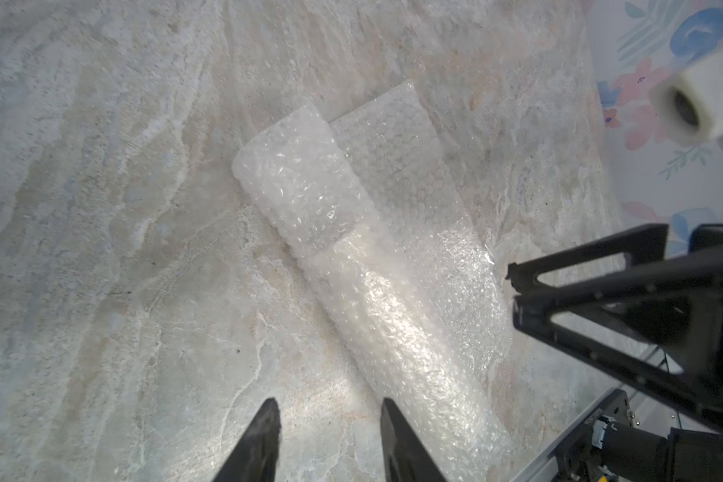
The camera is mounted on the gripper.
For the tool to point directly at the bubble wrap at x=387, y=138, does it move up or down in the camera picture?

up

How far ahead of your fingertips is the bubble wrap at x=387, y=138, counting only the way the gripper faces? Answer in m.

0.228

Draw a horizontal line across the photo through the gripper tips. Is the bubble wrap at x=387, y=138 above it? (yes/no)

Yes.

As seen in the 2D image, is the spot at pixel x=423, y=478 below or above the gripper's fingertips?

Below.

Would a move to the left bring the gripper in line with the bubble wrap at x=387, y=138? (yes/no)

No.

